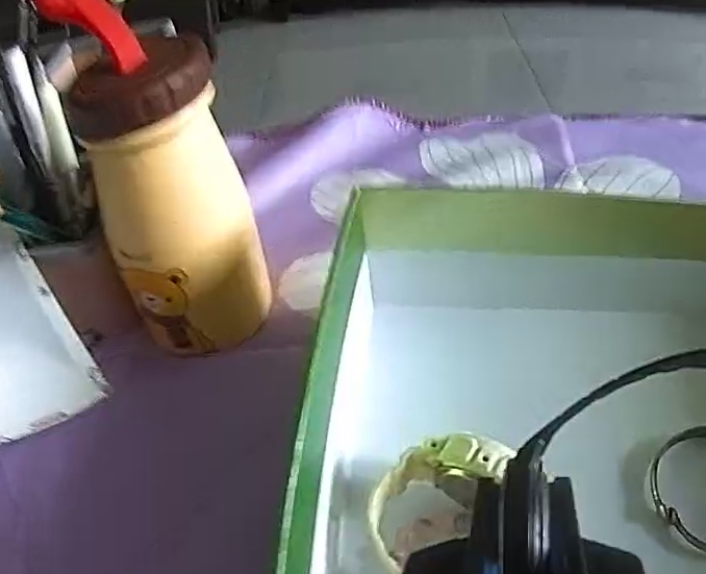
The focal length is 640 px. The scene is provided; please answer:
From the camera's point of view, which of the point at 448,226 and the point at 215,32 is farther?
the point at 215,32

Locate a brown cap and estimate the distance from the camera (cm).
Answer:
[145, 85], 22.4 cm

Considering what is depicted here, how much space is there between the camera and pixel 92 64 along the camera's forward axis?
24.3 cm

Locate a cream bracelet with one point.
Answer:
(414,495)

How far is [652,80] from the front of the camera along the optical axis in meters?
1.34

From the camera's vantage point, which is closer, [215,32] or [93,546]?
[93,546]

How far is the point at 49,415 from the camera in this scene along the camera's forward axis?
9.89 inches

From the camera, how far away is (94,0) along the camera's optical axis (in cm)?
22.6

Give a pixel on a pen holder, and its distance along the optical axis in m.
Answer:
(31, 161), 0.303 m

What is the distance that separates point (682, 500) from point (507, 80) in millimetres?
1287

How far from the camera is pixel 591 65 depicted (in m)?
1.40

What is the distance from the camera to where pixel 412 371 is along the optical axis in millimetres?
285

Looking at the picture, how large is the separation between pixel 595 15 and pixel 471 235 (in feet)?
5.40

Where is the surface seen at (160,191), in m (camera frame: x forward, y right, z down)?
(0.250, -0.079, -0.039)

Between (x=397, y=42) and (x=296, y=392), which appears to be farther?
(x=397, y=42)

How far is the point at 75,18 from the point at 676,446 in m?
0.31

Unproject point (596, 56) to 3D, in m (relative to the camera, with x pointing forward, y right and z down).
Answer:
(1.431, 0.572, -0.583)

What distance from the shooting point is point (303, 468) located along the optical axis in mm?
187

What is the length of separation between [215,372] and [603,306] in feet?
0.62

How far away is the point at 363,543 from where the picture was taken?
0.23m
